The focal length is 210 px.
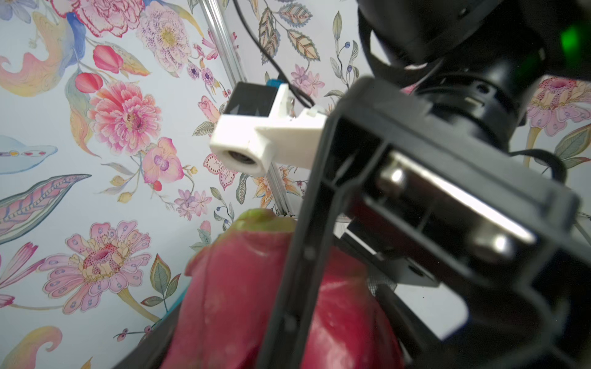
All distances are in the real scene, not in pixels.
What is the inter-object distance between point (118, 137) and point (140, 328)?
362 millimetres

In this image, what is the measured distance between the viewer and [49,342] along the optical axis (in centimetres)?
31.8

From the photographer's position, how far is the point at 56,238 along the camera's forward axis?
12.83 inches

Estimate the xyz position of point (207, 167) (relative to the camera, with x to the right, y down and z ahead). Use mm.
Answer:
(-232, -30, 567)

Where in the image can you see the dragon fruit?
(230, 287)

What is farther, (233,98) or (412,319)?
(233,98)

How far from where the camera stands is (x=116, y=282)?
39.2 centimetres

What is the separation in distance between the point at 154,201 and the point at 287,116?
44.9 centimetres

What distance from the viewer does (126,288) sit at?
40.6 cm

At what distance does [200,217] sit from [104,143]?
0.253 m

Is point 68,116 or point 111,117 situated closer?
point 68,116

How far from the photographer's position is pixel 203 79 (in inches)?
21.78

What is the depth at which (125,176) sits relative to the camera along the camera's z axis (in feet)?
1.334

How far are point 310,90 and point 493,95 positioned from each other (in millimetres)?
518

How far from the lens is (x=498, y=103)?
9.5cm

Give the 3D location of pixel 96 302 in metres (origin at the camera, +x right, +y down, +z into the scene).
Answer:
(-0.348, 0.204, 0.367)

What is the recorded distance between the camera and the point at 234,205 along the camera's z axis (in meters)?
0.650

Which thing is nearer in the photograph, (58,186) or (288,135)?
(288,135)
